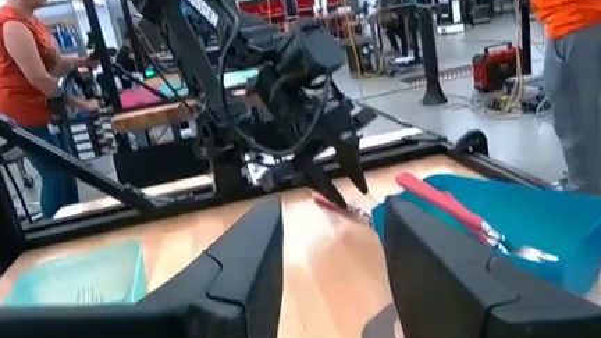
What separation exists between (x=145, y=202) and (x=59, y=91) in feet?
5.231

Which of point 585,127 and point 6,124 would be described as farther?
point 585,127

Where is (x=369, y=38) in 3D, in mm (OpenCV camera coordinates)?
(835, -1597, 5464)

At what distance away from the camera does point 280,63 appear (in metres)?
0.571

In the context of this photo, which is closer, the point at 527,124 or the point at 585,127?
the point at 585,127

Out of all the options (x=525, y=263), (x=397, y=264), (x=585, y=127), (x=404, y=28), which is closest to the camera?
(x=397, y=264)

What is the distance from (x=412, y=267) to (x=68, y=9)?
4.708 meters

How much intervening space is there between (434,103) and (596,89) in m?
3.148

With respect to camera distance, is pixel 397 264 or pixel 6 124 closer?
pixel 397 264

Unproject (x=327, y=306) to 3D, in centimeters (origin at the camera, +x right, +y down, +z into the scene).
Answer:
(2.6, 13.3, 44.6)

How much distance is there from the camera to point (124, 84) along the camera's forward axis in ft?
7.638

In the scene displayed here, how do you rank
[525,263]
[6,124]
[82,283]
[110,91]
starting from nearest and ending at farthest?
1. [525,263]
2. [82,283]
3. [6,124]
4. [110,91]

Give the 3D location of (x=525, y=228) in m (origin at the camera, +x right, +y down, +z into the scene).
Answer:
(0.230, 0.061, 0.470)

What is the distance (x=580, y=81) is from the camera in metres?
1.760

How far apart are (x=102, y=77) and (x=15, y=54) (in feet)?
1.288

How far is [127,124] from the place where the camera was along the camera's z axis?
2017 mm

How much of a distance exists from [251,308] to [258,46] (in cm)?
55.1

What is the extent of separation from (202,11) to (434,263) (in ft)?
2.107

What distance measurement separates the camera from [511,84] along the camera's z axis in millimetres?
4676

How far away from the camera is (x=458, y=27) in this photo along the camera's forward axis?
5309 mm

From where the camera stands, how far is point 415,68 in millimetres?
5507

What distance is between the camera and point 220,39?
2.043ft

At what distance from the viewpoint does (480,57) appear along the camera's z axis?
16.007 feet
